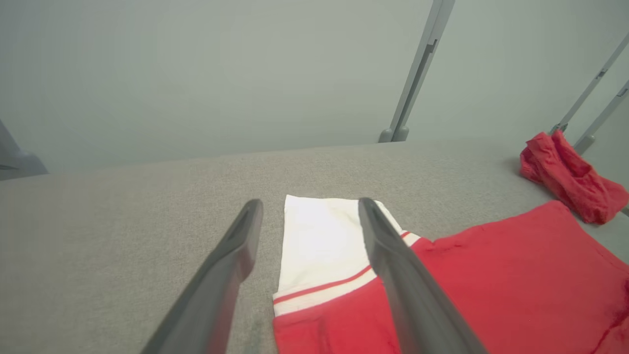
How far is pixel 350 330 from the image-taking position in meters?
0.18

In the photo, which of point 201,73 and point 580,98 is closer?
point 201,73

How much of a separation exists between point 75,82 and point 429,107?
910 mm

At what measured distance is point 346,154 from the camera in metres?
0.39

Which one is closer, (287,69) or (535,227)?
(535,227)

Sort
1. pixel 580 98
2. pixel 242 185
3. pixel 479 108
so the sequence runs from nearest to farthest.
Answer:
pixel 242 185
pixel 479 108
pixel 580 98

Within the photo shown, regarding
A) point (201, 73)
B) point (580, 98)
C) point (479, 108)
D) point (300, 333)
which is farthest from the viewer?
point (580, 98)

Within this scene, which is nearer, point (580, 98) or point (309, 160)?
point (309, 160)

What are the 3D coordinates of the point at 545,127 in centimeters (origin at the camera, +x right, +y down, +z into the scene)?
(108.3, -28.6, 108.1)

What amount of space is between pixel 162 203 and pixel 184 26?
381 mm

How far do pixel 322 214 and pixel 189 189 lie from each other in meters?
0.16

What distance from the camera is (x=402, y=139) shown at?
2.698 ft

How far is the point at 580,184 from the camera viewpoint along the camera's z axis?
336 millimetres

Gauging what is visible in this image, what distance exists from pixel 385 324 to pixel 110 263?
0.767ft

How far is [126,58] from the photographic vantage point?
0.44m

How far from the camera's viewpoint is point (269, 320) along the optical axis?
0.18 meters

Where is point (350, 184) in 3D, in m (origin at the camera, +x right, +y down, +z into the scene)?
(0.049, -0.006, 0.321)

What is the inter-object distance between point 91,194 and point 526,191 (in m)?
0.59

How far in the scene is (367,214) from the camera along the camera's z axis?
0.304 feet

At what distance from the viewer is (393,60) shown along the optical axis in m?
0.63

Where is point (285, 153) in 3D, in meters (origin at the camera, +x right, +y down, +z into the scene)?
(-0.043, -0.053, 0.366)

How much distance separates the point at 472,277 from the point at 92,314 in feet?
1.06

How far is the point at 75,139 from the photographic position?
50.7 cm
